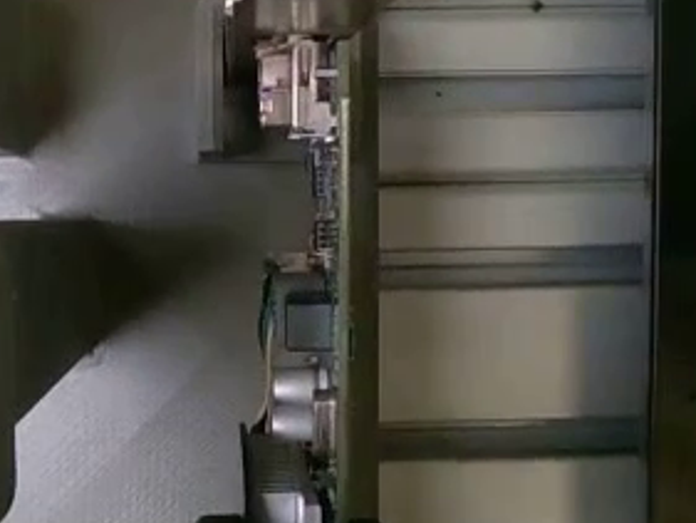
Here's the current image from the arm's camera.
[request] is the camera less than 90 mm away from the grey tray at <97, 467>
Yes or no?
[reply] No
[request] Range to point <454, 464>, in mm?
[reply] About 234 mm
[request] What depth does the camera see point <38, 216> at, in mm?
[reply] About 215 mm
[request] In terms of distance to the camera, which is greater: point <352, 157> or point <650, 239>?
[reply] Point <650, 239>
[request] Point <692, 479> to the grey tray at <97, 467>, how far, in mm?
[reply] About 130 mm
